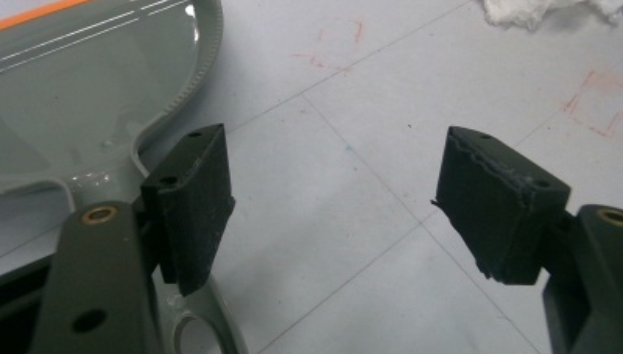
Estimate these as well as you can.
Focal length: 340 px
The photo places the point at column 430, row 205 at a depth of 6.2 inches.
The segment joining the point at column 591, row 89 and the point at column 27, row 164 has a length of 11.9 inches.
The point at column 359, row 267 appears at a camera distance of 5.7 inches.
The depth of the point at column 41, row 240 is 5.7 inches.
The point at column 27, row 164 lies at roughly 6.4 inches from the camera.
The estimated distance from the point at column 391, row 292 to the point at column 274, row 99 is 4.5 inches.
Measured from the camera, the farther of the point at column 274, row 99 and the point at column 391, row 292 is the point at column 274, row 99.
